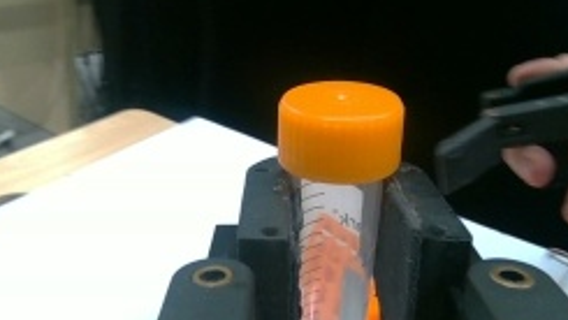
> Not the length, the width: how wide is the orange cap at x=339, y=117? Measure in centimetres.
About 2.2 centimetres
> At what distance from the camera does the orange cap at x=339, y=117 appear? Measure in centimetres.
About 8.5 centimetres
